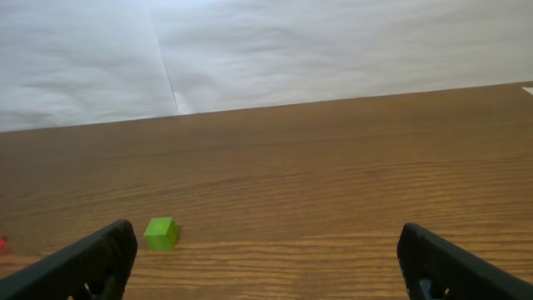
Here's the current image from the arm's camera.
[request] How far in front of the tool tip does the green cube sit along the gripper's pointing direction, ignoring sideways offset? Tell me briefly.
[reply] 15.9 cm or so.
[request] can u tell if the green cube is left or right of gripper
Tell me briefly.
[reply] I'd say left.
